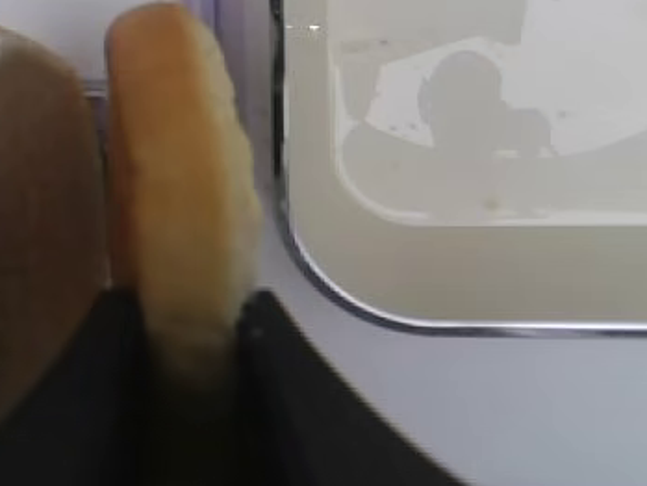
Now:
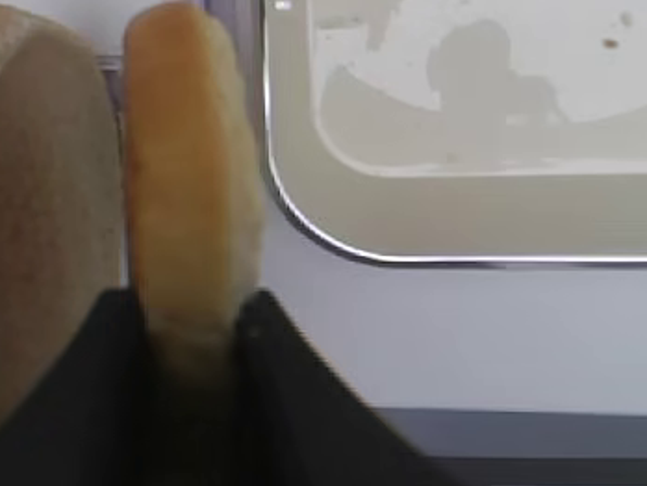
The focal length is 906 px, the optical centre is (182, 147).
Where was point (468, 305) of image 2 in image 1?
[503, 371]
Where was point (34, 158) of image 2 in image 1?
[5, 203]
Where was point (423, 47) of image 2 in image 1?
[460, 74]
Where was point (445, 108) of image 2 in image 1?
[484, 145]
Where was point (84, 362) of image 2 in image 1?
on the gripper
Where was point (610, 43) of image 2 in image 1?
out of view
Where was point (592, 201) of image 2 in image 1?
out of view
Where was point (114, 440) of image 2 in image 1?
on the gripper
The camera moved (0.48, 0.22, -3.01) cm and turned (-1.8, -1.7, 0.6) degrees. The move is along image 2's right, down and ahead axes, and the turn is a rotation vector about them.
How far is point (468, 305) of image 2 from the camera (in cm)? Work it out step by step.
Same point in image 1: (503, 371)
Lens distortion: small
Without the rotation = (503, 371) rotated by (1.8, 1.7, -0.6) degrees = (533, 340)
Parallax in x = 533 - 468 = 65 px
Pixels from centre = 533 - 182 = 351 px
Depth = (focal length * move right - pixels from centre * move ahead) / parallax = (906 * 0.48 - 351 * (-3.01)) / 65 = (434.88 - (-1056.51)) / 65 = 1491.39 / 65 = 22.9 cm
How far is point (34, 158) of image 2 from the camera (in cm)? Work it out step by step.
Same point in image 1: (5, 203)
Lens distortion: small
Without the rotation = (5, 203) rotated by (1.8, 1.7, -0.6) degrees = (33, 176)
Parallax in y = 176 - 158 = 18 px
Pixels from centre = 176 - 147 = 29 px
Depth = (focal length * move down - pixels from centre * move ahead) / parallax = (906 * 0.22 - 29 * (-3.01)) / 18 = (199.32 - (-87.29)) / 18 = 286.61 / 18 = 15.9 cm
